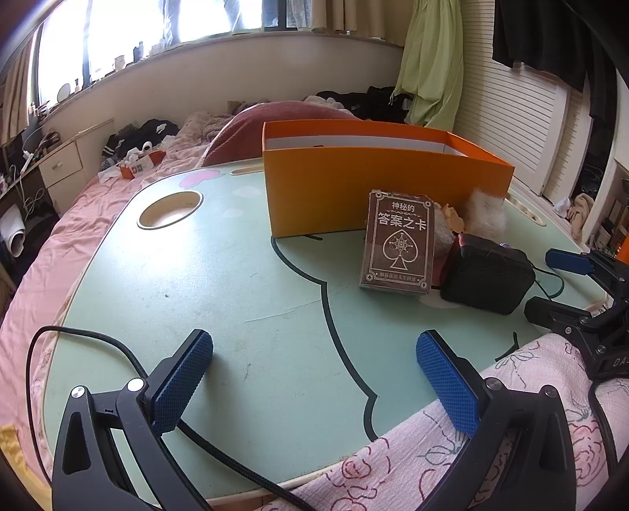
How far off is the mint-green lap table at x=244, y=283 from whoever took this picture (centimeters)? Depth: 14.4 centimeters.
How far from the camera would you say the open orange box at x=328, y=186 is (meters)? The depth is 0.150 meters.
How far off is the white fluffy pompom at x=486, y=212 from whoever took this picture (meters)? Its depth is about 0.144 meters.
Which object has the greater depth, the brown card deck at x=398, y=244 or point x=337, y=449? The brown card deck at x=398, y=244 is more distant.
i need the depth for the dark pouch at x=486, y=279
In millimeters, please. 111 millimeters or so.
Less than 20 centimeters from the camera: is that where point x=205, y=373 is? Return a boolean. true
